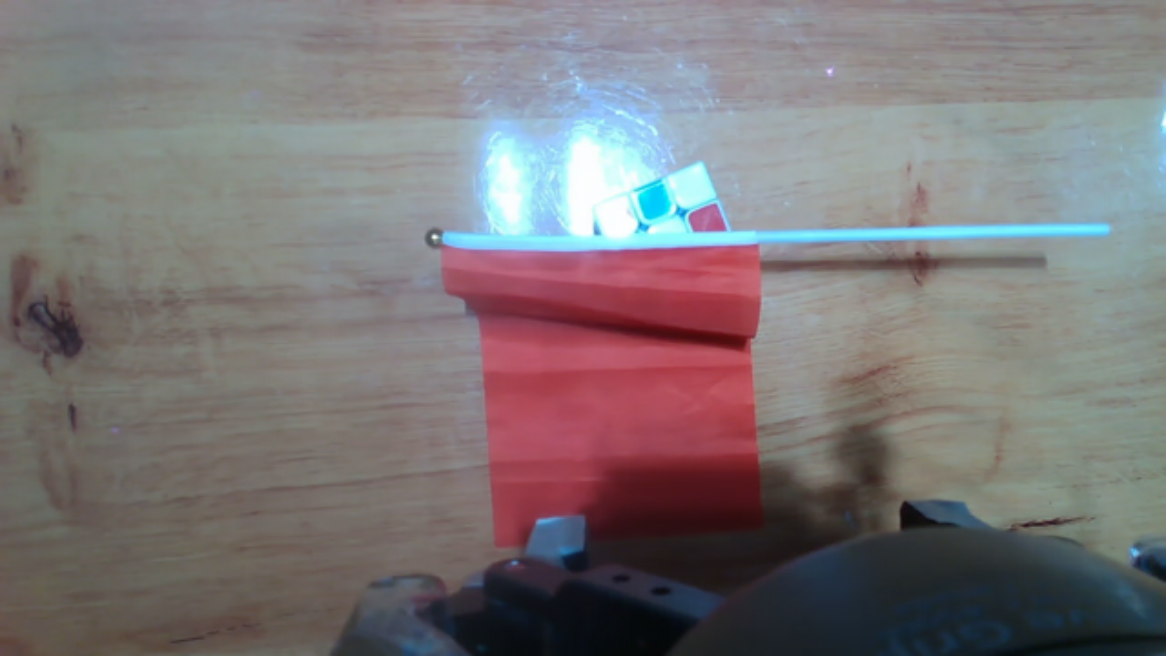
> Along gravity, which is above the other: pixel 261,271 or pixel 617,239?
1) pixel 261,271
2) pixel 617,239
2
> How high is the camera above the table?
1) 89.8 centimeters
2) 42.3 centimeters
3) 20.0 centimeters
2
